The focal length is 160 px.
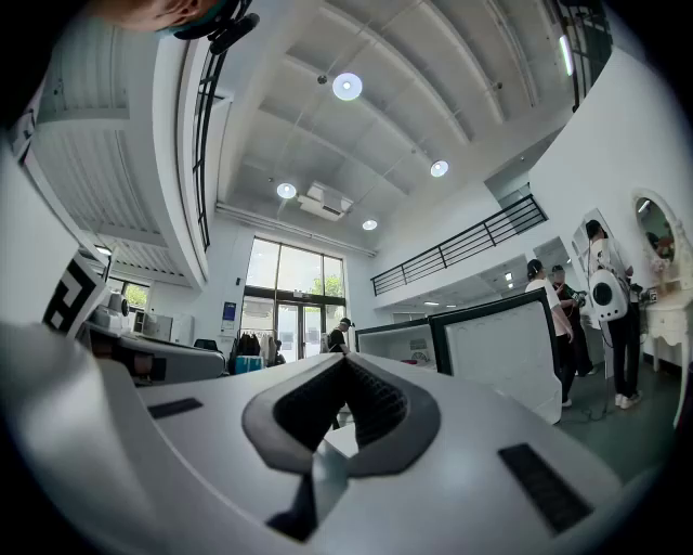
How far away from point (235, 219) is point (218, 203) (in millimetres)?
714

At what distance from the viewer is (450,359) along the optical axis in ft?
1.207

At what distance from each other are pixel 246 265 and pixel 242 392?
193.76 inches

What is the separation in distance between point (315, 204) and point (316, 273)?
7.403ft

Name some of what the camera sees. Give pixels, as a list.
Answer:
- open door (497, 352)

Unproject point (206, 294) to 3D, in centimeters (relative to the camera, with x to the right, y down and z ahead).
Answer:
(-349.2, 52.0, 330.8)

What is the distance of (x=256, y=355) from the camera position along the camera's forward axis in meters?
3.379

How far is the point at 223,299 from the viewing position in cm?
353.0

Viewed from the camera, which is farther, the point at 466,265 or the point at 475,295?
the point at 475,295

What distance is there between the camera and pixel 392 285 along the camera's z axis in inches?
224.92

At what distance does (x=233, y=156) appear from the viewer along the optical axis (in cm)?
286.3

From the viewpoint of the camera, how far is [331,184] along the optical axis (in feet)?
15.250

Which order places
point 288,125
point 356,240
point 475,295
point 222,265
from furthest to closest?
1. point 356,240
2. point 475,295
3. point 222,265
4. point 288,125

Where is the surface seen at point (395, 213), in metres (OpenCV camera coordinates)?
(1.893, -2.333, 5.944)

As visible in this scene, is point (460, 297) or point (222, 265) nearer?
point (222, 265)

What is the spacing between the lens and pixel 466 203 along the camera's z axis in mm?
3924

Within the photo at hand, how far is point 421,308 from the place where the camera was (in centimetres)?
597.6

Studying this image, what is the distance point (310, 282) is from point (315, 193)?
2.744 m
